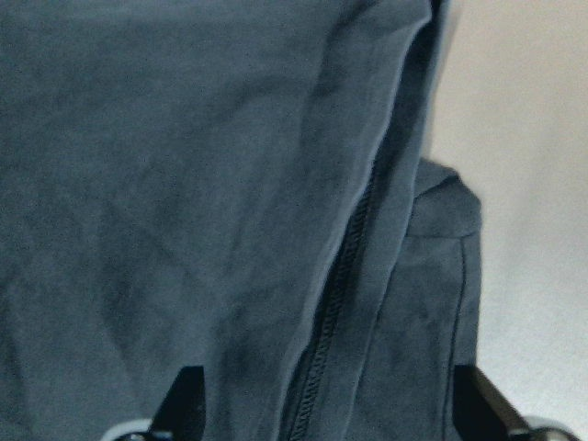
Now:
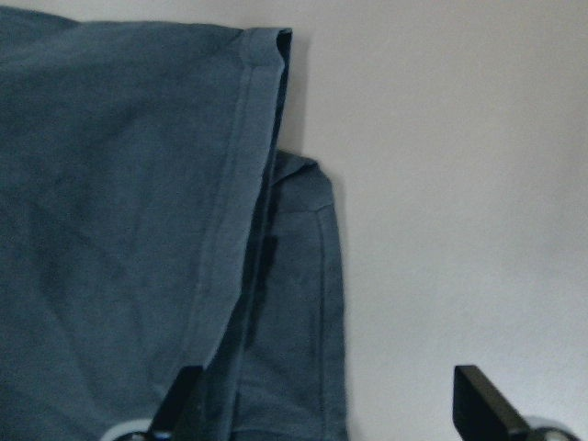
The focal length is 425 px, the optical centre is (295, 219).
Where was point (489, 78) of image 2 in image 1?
out of view
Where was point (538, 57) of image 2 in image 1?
out of view
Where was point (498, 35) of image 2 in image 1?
out of view
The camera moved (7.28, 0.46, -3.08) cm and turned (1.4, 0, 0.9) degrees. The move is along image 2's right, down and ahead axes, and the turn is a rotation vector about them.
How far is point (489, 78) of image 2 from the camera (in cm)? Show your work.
Match in image 1: out of view, so can't triangulate
Depth by eye ≈ 24.4 cm
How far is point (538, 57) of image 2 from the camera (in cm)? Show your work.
Match in image 1: out of view, so can't triangulate
Depth by eye ≈ 24.3 cm
